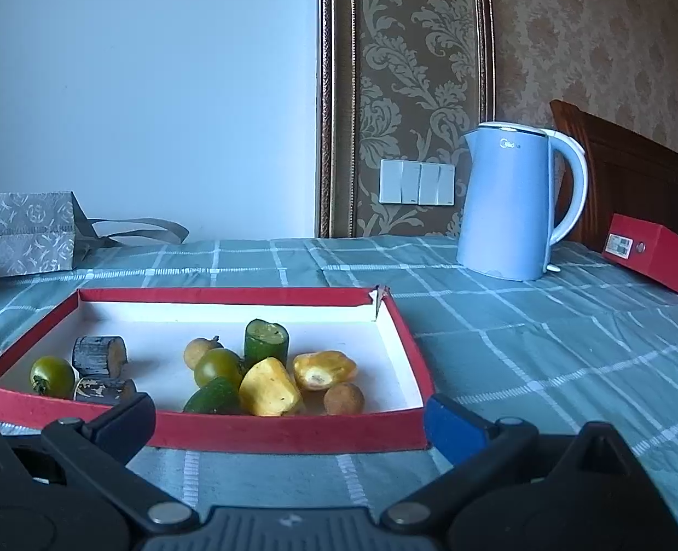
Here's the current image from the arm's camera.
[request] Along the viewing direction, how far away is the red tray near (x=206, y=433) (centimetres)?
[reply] 21.1cm
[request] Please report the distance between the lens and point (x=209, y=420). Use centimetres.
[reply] 20.7cm
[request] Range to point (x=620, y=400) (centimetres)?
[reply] 28.6cm
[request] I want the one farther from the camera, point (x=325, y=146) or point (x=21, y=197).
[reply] Point (x=325, y=146)
